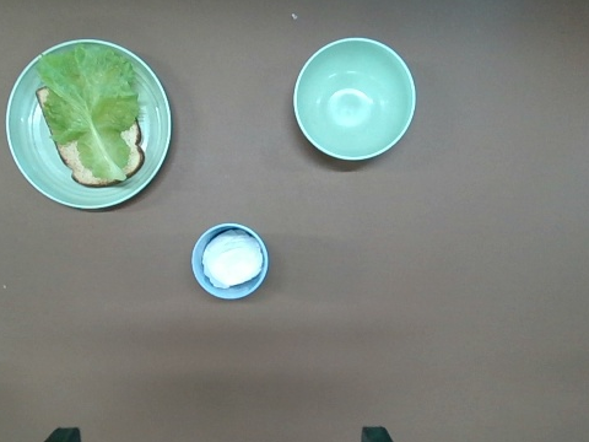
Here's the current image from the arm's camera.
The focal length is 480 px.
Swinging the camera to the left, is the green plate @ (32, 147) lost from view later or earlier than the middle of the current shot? Later.
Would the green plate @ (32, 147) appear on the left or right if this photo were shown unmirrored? Left.
